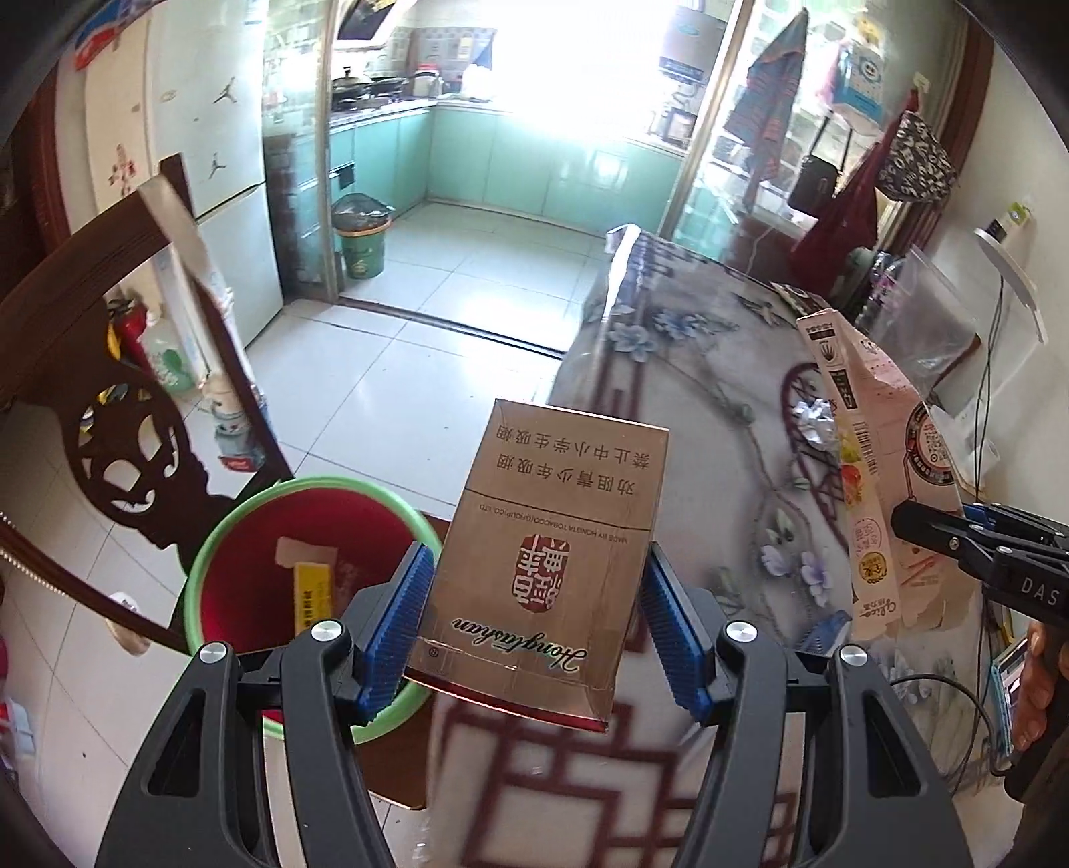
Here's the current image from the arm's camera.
How wide does the brown cigarette box measure (mm)? A rough figure will do.
=> 52 mm
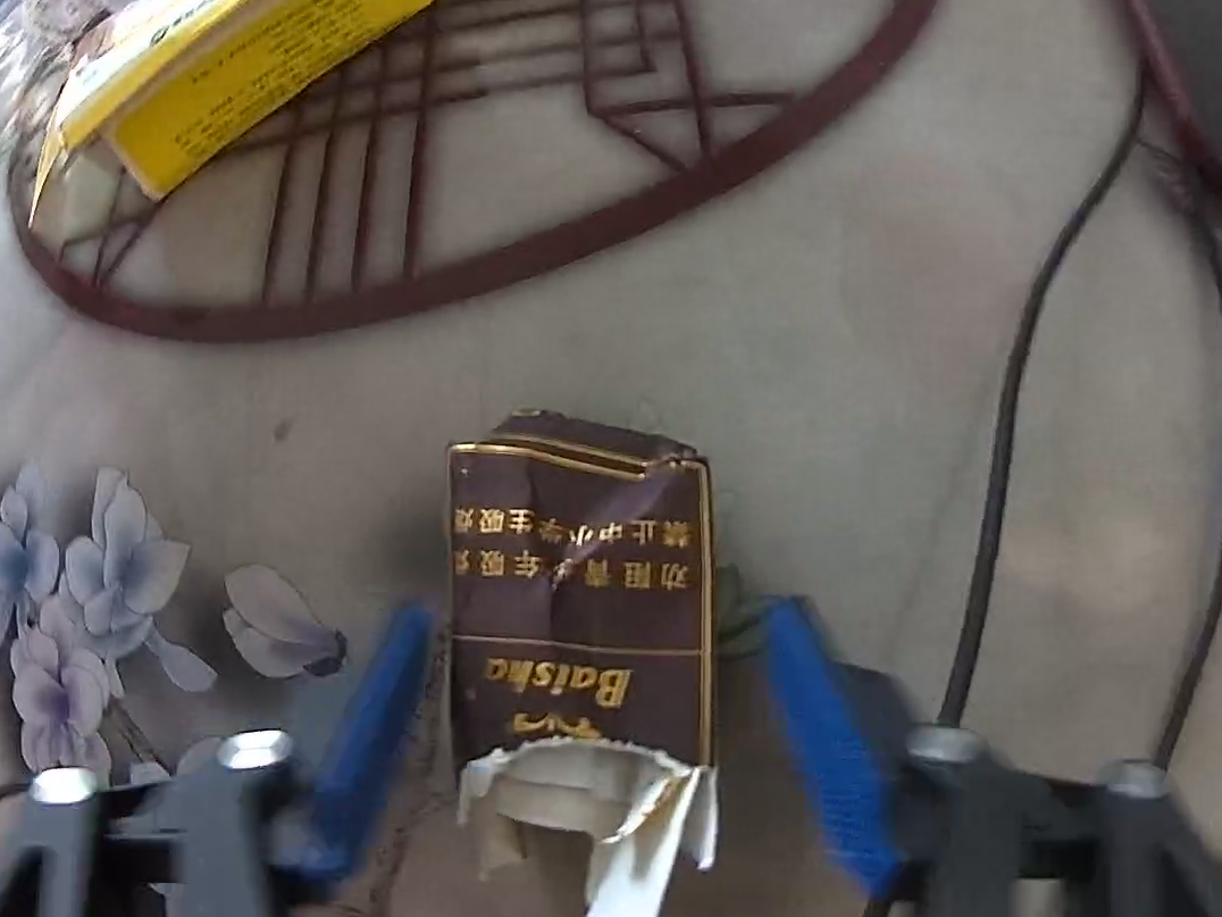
How wide does the brown card box measure (mm)? A rough figure will do.
=> 42 mm
